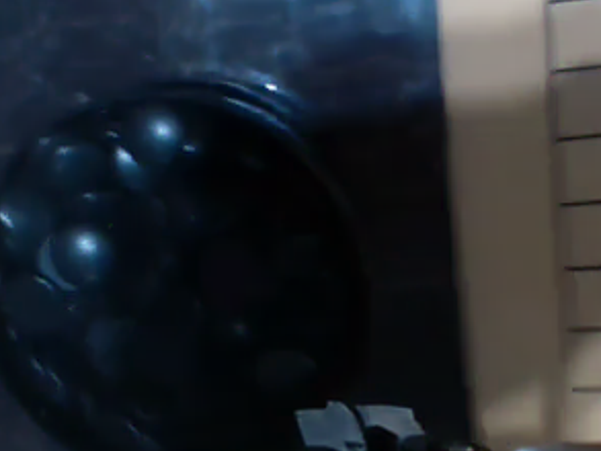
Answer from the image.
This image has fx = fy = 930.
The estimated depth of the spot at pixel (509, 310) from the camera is 13.3 inches.
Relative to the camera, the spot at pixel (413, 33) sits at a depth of 12.5 inches.
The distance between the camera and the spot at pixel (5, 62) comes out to 12.8 inches.
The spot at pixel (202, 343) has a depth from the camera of 11.8 inches.
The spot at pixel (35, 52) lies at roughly 12.8 inches from the camera.
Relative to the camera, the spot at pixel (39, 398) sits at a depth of 11.7 inches.
